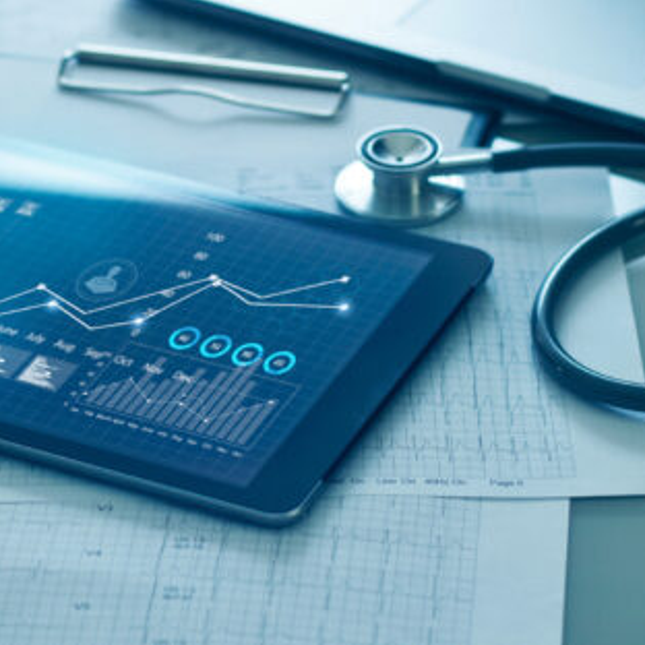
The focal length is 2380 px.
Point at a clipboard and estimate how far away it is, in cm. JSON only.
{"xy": [154, 116], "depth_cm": 89.4}
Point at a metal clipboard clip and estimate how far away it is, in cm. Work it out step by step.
Position in the image: (205, 73)
Edges: (58, 63), (350, 91)
Size in the image = √((350 - 58)² + (91 - 63)²) = 293 px
True size ≈ 11.1 cm
Depth = focal length × true size / size in the image = 2380 × 11.1 / 293 = 90.2 cm
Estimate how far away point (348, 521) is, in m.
0.720
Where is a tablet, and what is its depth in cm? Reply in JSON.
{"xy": [89, 315], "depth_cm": 77.9}
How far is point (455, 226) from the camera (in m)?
0.831
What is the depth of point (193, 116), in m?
0.894
